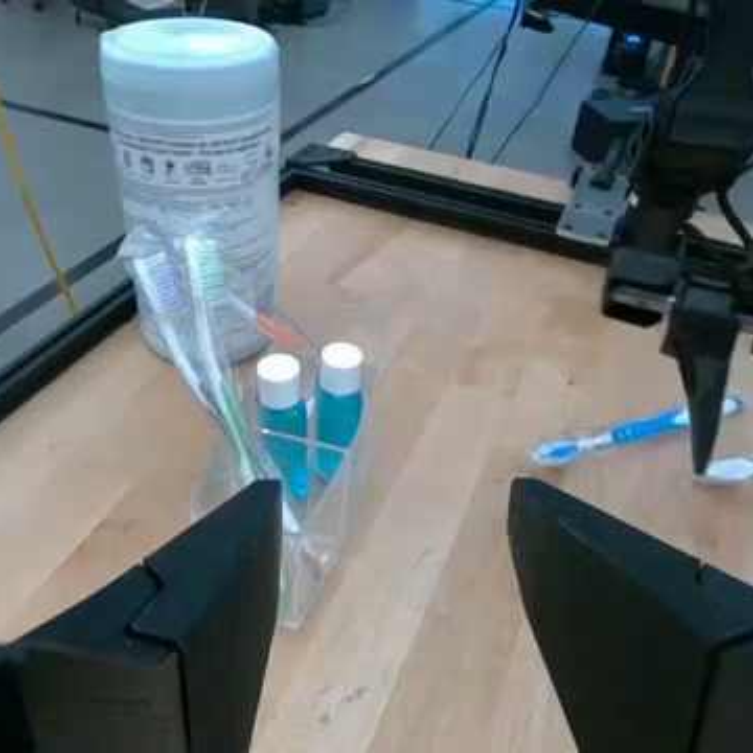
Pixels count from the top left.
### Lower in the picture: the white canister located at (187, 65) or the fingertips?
the fingertips

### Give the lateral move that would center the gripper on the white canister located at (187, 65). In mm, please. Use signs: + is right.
-89

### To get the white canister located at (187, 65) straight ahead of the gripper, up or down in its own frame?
up

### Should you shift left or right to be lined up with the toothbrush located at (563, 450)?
right

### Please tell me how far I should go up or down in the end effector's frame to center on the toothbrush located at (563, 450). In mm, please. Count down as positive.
137

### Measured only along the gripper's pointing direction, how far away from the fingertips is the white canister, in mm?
309

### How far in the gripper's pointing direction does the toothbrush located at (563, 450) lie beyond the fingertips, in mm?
304

